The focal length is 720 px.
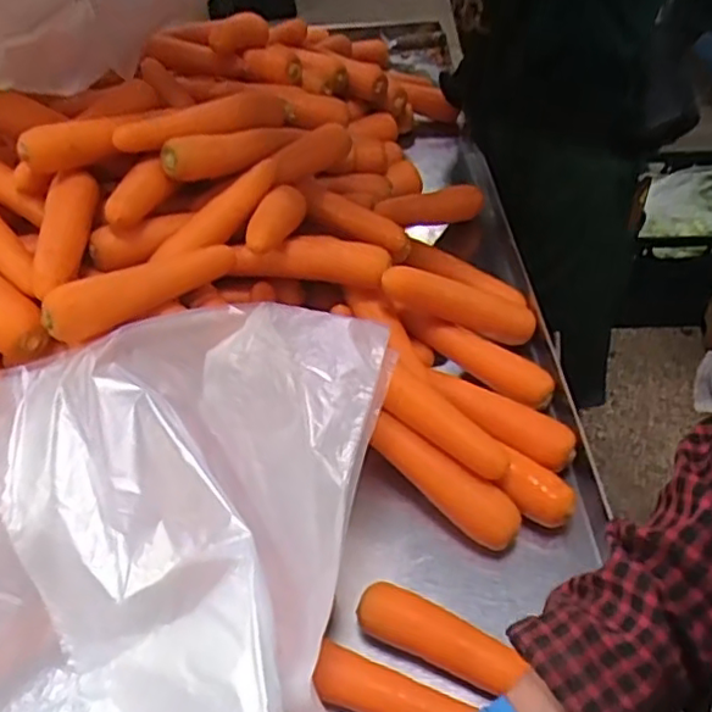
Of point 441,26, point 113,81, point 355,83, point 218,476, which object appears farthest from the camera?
point 441,26

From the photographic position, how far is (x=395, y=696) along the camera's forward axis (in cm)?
49.8

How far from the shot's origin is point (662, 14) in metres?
1.621

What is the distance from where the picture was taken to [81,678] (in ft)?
1.719

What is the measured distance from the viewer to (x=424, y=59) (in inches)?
46.84

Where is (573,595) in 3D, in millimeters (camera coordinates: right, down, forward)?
(124, 137, 413)

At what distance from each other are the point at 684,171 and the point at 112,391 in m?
1.709

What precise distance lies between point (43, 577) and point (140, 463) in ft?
0.338

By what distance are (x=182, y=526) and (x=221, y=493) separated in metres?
0.036

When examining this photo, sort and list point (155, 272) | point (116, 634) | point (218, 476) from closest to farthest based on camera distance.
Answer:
point (116, 634), point (218, 476), point (155, 272)

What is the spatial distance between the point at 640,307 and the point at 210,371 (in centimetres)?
147.5

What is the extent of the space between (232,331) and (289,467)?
0.403ft

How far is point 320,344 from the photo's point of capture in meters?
0.537

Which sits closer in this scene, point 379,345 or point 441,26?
point 379,345

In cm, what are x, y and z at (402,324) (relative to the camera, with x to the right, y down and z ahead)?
(4.5, -3.0, 69.5)

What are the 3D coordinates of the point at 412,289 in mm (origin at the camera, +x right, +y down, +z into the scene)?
(53, -62, 676)

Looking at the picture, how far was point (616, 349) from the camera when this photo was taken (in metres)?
1.872

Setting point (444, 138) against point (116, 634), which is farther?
point (444, 138)

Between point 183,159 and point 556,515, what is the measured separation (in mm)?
469

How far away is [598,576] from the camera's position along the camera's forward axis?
1.289 feet

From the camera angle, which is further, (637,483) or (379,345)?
(637,483)

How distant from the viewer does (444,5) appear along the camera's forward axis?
104.5 centimetres

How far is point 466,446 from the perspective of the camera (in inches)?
23.29
